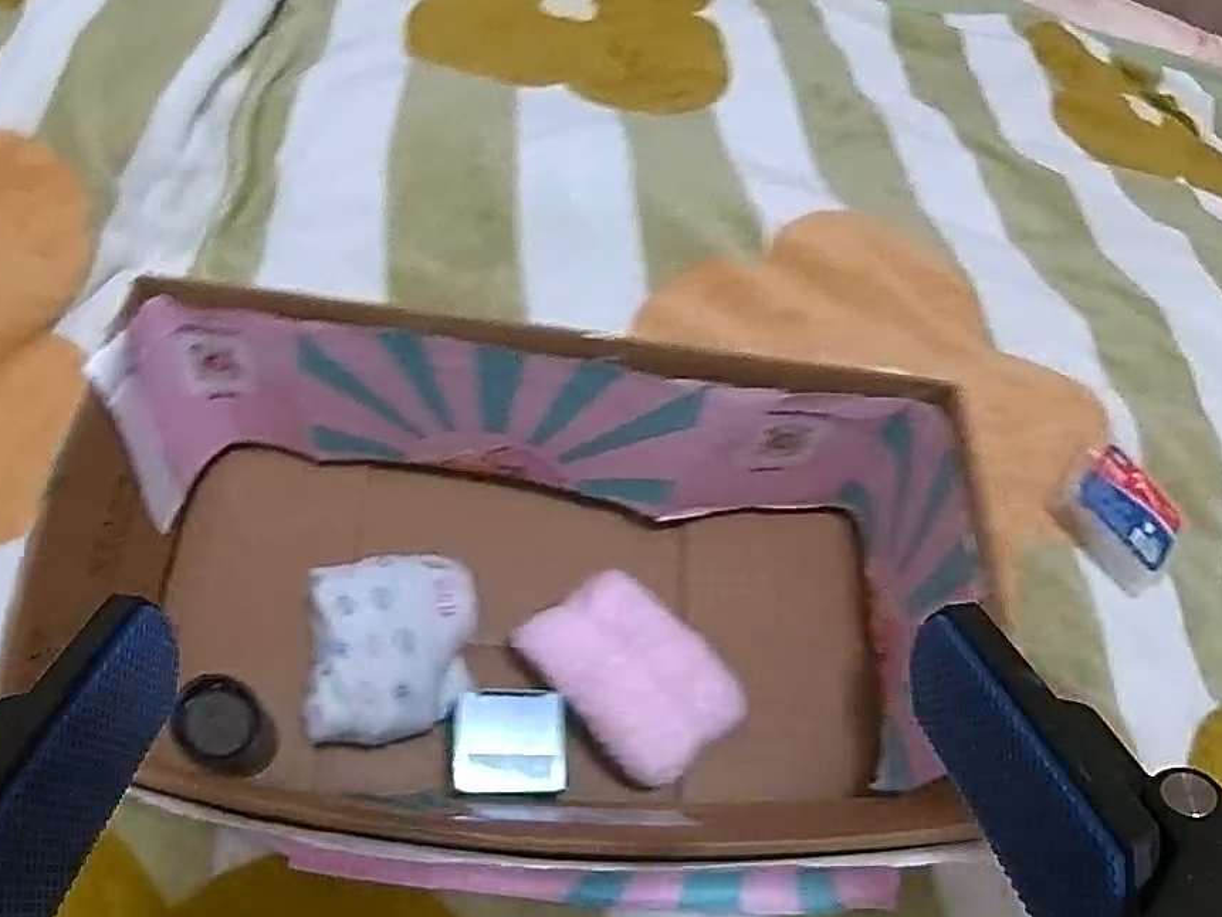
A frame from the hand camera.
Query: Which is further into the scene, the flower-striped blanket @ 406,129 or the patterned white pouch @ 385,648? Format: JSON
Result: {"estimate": "flower-striped blanket"}
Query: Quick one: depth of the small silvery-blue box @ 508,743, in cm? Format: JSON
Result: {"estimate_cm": 29.8}
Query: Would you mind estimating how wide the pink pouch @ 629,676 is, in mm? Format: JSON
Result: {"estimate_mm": 56}
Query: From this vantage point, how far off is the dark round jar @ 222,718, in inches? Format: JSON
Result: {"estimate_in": 11.6}
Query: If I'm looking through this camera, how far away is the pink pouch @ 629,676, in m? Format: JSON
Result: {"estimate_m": 0.316}
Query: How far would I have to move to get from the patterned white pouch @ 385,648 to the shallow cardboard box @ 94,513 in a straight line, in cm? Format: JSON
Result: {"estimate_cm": 11.9}
